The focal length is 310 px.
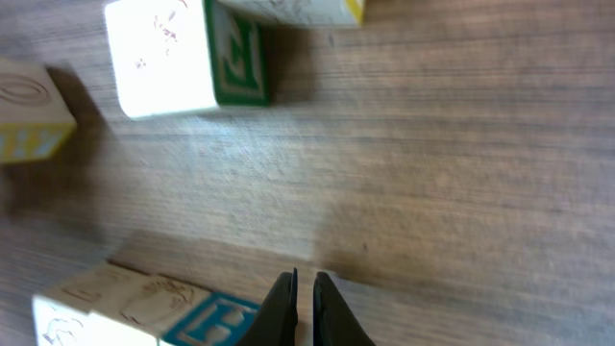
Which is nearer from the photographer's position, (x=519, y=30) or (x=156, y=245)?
(x=519, y=30)

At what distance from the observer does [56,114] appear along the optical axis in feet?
0.412

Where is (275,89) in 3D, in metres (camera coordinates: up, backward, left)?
(0.026, -0.100, 0.009)

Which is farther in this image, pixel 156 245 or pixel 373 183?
pixel 156 245

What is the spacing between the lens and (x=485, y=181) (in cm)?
8.4

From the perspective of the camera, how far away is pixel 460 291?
0.091m

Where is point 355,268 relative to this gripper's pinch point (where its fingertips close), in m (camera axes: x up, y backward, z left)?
(0.004, -0.006, -0.017)

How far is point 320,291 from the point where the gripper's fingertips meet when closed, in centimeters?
1.8

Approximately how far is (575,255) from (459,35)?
0.064m

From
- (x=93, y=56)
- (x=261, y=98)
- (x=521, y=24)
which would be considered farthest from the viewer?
(x=93, y=56)

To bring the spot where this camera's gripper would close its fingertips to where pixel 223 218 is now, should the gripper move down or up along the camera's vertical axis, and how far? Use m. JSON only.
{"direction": "up", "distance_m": 0.018}

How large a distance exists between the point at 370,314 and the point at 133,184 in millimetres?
105

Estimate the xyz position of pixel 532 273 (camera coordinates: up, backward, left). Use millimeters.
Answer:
(-27, -84, -62)

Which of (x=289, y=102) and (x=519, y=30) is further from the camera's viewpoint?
(x=289, y=102)

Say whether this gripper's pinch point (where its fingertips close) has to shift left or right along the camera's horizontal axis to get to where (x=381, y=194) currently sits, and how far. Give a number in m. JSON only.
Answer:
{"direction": "right", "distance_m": 0.023}

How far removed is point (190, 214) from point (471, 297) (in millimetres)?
100

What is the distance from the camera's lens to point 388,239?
96 millimetres

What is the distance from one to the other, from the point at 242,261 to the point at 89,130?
8.7cm

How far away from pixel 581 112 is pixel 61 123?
175mm

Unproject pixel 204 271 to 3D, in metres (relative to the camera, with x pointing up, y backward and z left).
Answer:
(-0.039, -0.123, 0.040)

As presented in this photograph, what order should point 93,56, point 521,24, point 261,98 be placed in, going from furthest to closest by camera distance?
1. point 93,56
2. point 261,98
3. point 521,24

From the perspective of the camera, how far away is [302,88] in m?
0.097

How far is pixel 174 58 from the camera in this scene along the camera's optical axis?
2.95 inches

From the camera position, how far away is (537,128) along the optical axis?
0.078 meters

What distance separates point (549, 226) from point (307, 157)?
0.069 meters

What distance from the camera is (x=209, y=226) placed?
0.118 m

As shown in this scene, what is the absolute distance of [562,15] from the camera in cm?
7.2
